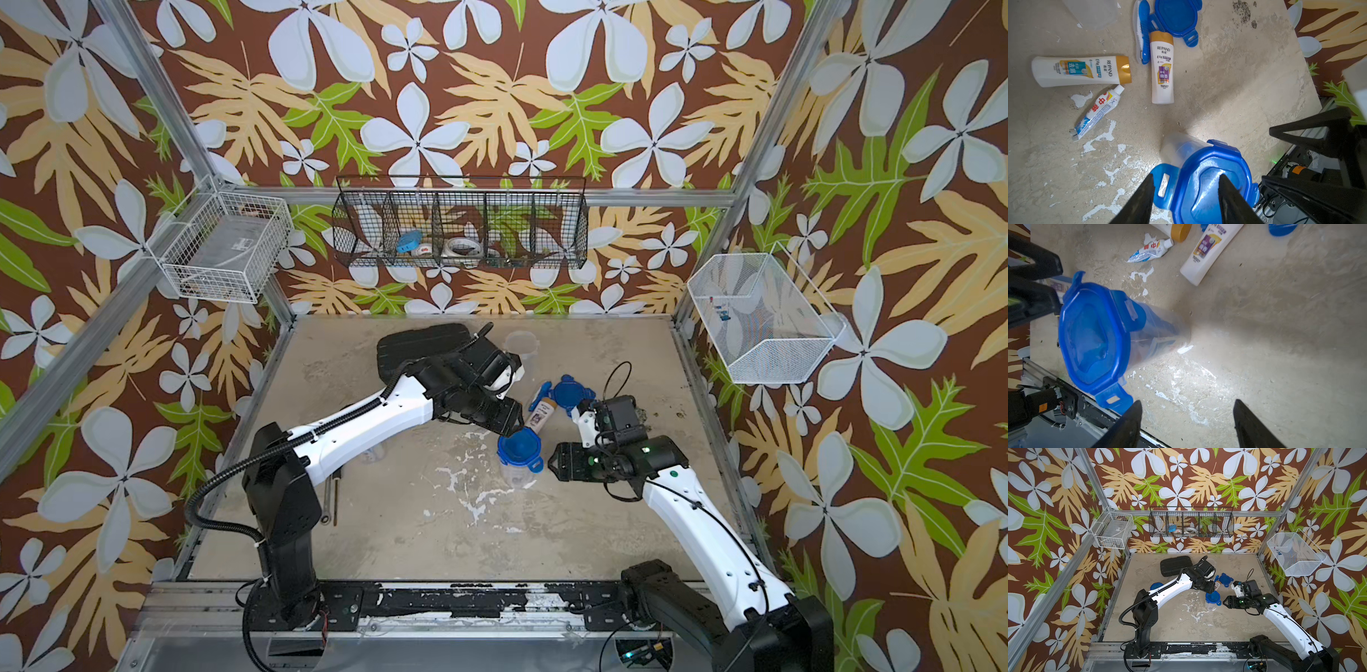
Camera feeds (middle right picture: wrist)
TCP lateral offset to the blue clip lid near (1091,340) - 3.1 in left
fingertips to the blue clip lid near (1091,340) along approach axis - 1.0 in
